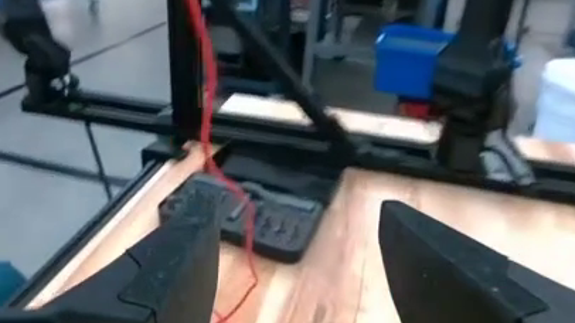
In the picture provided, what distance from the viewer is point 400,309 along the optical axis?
0.315 ft

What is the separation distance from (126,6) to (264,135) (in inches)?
178.53

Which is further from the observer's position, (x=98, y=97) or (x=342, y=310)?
(x=98, y=97)

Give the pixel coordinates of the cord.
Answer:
(208,74)

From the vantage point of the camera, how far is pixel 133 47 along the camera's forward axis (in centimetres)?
339.2

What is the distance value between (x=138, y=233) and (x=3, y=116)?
7.518 ft

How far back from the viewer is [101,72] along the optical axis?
2.909m

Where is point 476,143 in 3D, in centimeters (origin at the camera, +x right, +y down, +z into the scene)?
(22.3, -2.2, 55.6)

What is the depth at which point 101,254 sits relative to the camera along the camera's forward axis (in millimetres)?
427

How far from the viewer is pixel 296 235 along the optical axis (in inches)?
17.51

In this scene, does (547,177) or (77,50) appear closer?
(547,177)

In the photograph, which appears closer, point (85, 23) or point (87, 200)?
point (87, 200)

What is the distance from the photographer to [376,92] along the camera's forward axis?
2771mm

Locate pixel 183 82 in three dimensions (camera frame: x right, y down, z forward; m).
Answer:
(-0.139, -0.104, 0.595)

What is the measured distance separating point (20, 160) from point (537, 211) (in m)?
1.915

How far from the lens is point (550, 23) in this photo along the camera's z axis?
4.103 metres

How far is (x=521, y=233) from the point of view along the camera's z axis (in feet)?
1.653

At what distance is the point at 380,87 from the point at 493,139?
142.0 centimetres
